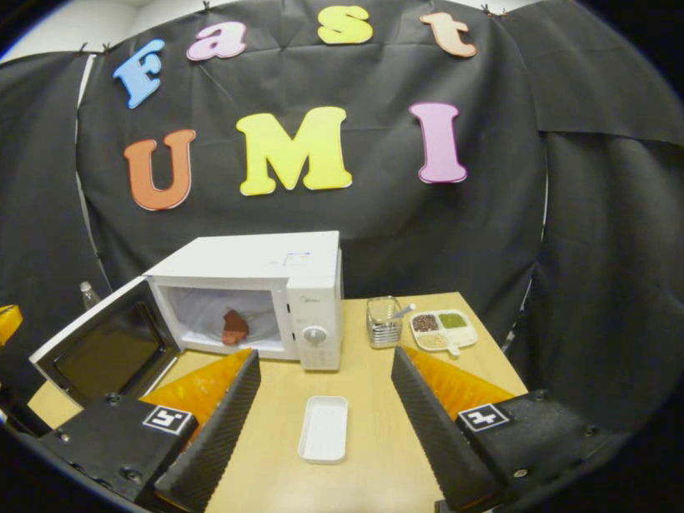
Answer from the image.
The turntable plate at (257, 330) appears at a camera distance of 56cm.
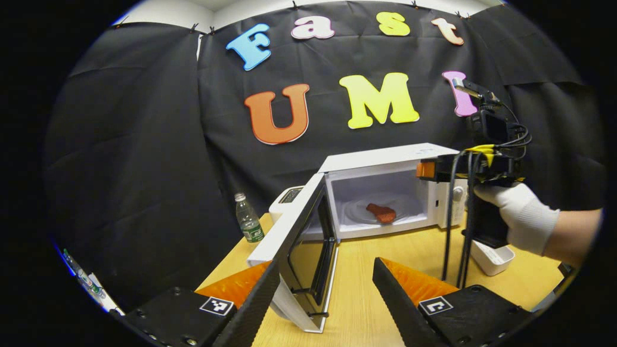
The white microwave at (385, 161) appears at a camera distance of 44cm.
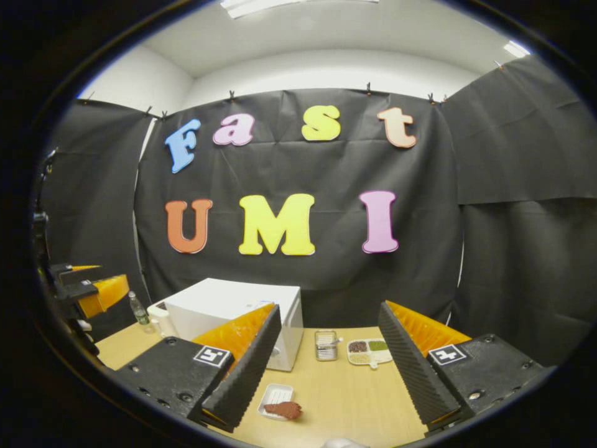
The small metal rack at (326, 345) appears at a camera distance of 52cm.
